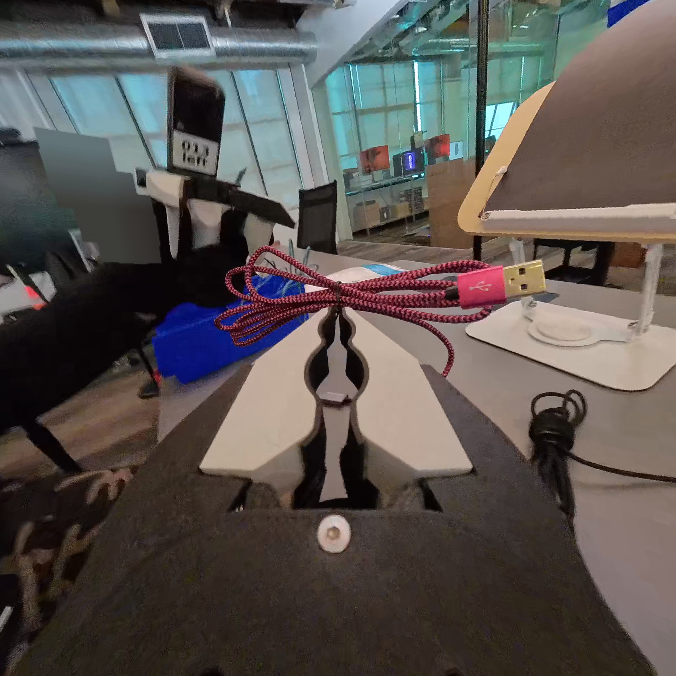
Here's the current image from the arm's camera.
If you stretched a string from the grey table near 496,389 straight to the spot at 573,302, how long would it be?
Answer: roughly 288 millimetres
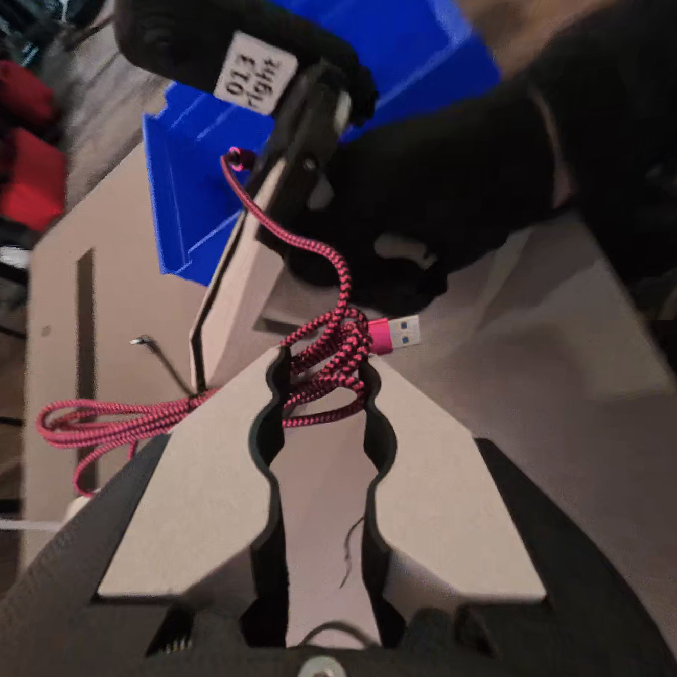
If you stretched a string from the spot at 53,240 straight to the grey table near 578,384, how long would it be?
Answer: roughly 839 millimetres
